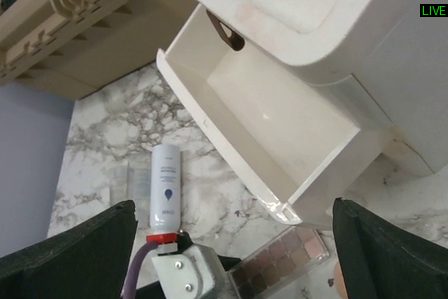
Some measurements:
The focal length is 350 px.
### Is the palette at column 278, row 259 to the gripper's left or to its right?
Right.

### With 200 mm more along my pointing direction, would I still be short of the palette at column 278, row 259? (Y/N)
N.

